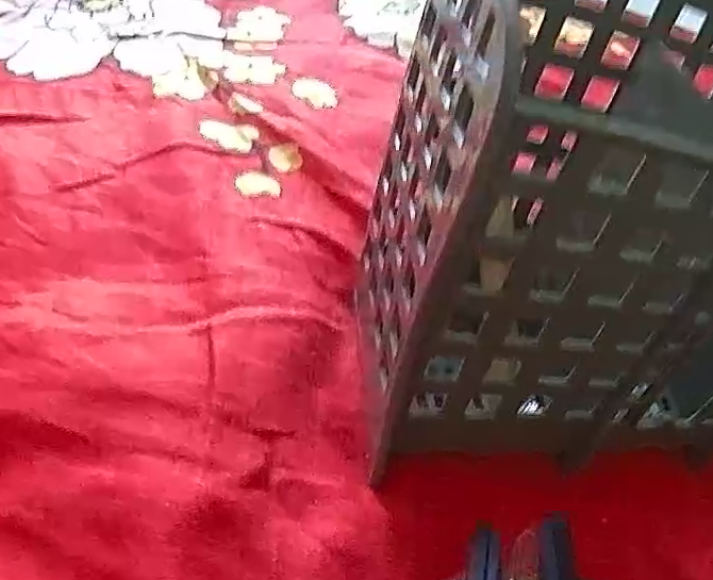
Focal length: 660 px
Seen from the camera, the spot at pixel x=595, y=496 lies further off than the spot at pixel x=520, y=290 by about 0.04m.
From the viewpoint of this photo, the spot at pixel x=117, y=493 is 0.14m away.
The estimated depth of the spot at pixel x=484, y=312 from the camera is 0.13m.
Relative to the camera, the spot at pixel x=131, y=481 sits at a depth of 0.14m.
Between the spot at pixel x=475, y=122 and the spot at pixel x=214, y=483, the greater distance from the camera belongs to the spot at pixel x=214, y=483.
